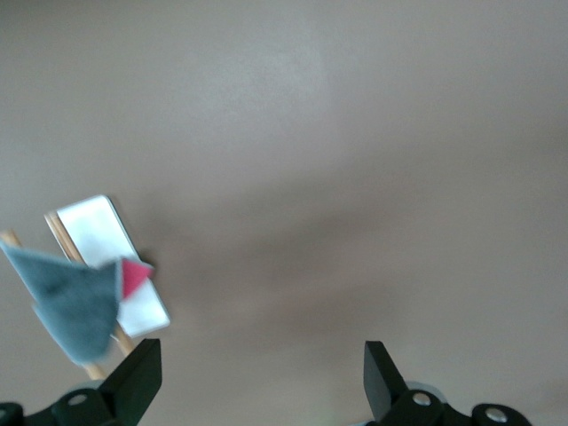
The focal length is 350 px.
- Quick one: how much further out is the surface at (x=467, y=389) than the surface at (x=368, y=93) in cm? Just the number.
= 14.5
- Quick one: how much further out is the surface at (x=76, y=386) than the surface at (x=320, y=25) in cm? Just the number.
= 15.3
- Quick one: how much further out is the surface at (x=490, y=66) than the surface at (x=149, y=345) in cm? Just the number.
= 36.6
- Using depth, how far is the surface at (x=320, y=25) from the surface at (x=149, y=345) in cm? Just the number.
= 48.7
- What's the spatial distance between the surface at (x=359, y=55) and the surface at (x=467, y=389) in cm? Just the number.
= 63.6
